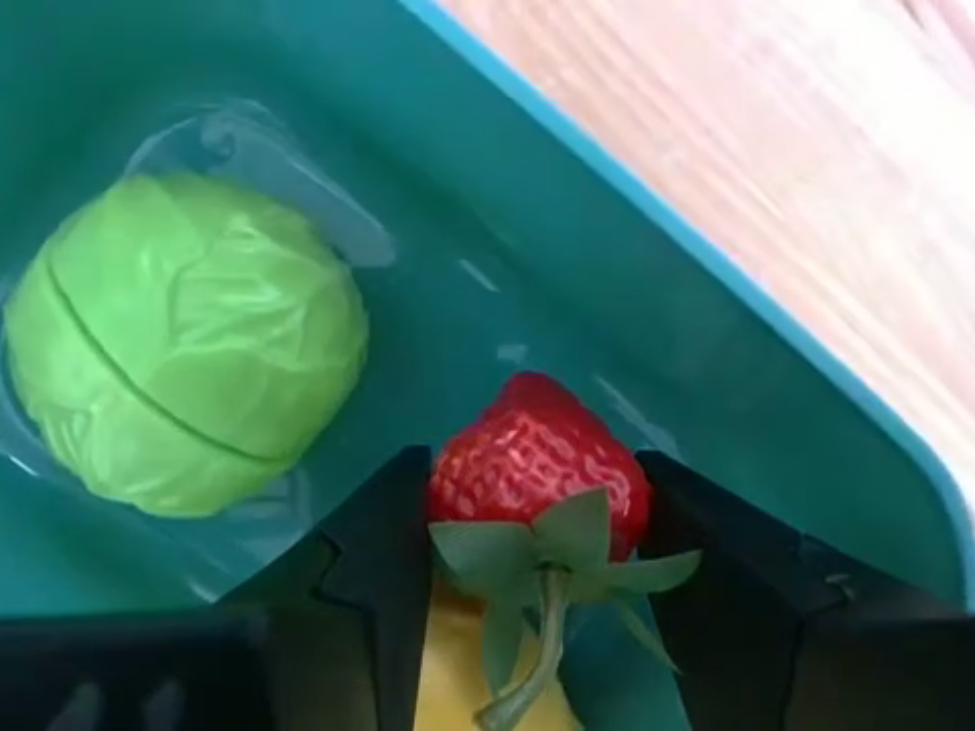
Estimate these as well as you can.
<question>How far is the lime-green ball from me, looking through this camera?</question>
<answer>8.5 cm</answer>
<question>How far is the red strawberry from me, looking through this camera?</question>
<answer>8.3 cm</answer>
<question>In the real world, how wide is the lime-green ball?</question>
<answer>4.5 cm</answer>
